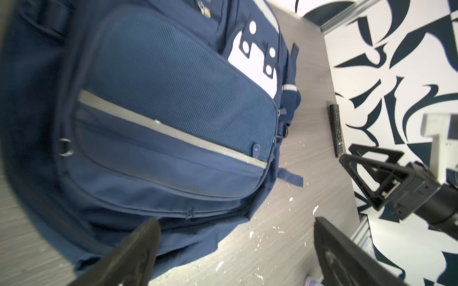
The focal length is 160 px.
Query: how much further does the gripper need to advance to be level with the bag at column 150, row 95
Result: 100 mm.
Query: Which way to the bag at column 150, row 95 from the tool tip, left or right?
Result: Left.
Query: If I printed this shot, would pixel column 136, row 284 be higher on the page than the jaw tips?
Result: No.
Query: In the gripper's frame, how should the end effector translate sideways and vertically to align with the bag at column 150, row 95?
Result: 80 mm left, 51 mm up.
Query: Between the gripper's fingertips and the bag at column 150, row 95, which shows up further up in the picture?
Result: The bag at column 150, row 95.
